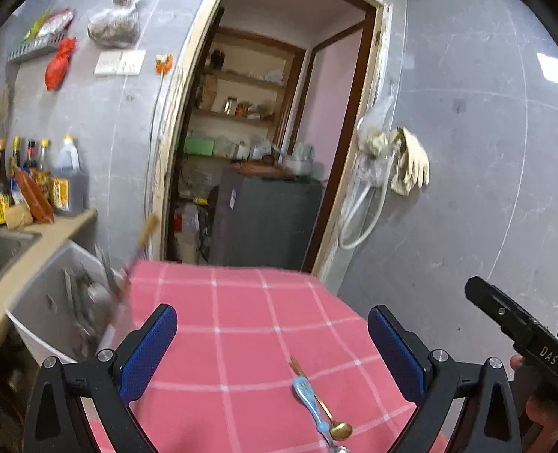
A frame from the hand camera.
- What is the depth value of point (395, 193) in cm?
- 82.5 cm
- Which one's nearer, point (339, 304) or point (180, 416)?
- point (180, 416)
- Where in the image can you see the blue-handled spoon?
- (314, 410)
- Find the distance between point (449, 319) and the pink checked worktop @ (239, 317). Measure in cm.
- 63.8 cm
